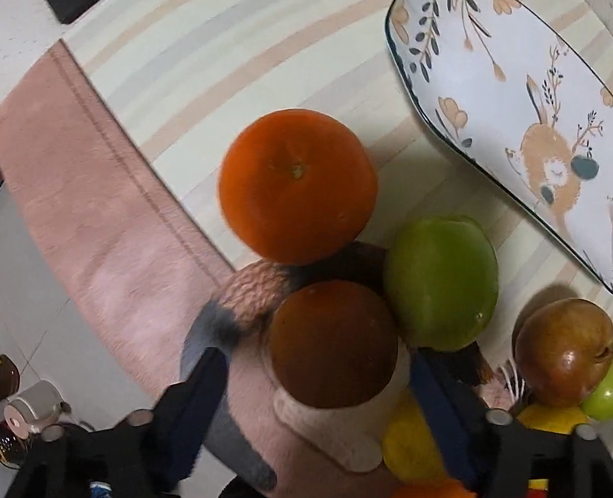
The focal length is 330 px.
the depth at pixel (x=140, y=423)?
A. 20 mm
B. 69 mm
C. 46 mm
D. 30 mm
B.
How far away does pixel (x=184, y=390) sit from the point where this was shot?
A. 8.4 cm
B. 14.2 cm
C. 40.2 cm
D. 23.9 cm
A.
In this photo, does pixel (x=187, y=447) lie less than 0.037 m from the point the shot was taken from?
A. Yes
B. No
B.
